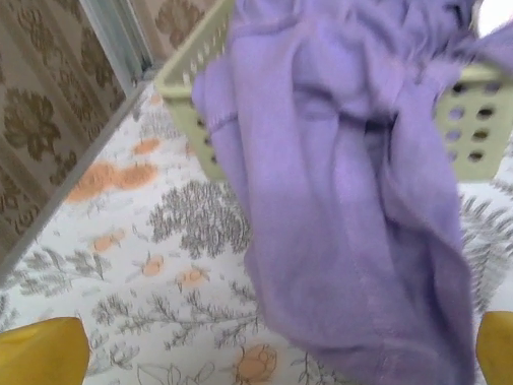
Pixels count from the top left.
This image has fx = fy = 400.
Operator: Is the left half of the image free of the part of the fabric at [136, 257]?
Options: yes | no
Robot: no
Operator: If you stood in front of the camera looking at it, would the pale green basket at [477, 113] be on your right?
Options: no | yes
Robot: no
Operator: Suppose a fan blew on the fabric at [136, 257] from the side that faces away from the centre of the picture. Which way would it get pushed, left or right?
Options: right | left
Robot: right
